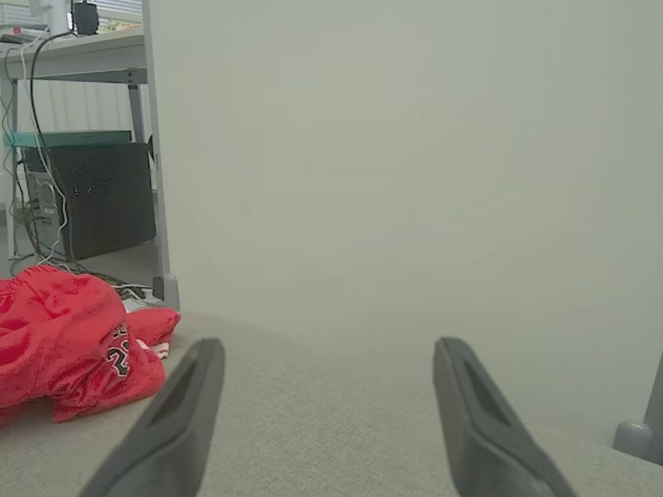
[request] How much more depth does the point at (x=388, y=199) have than the point at (x=412, y=433)?
[reply] 0.431 meters
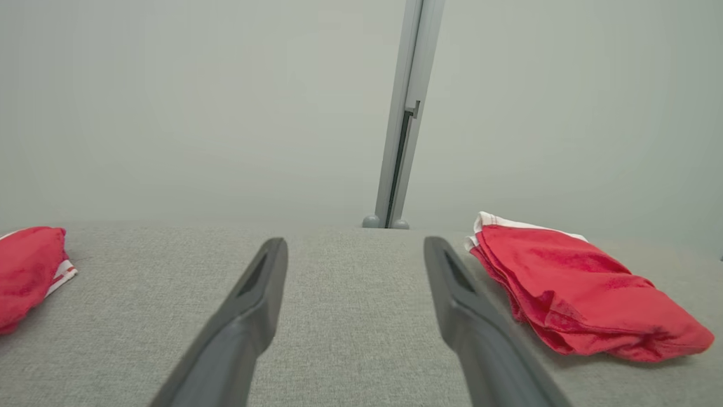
[request] How much more depth does the point at (x=102, y=210) have than the point at (x=83, y=276)?
[reply] 0.411 meters
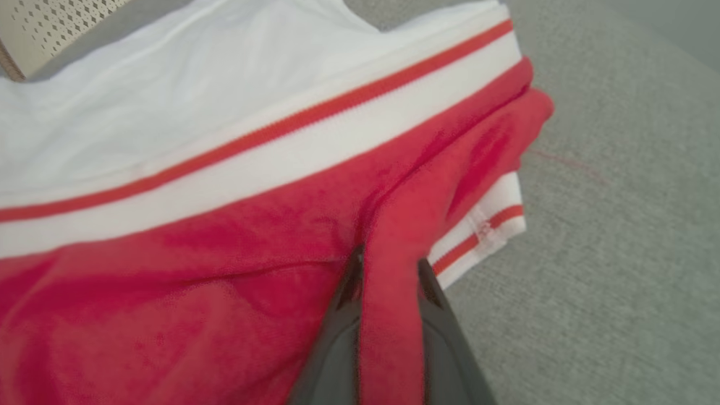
[request] How much more depth does the point at (x=607, y=164) have than the point at (x=674, y=383)?
[reply] 0.032 meters
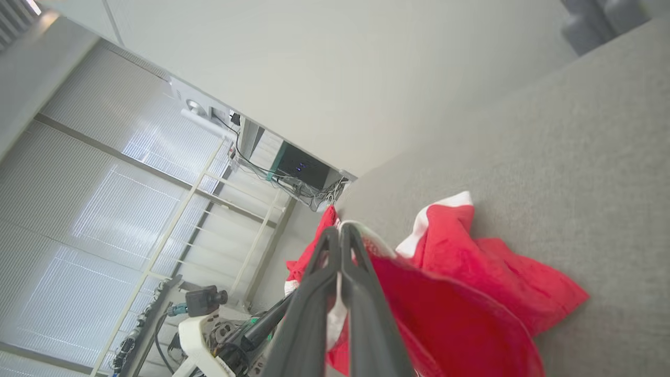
[request] How much more depth does the point at (x=53, y=219) have than the point at (x=298, y=80)?
[reply] 1.367 meters
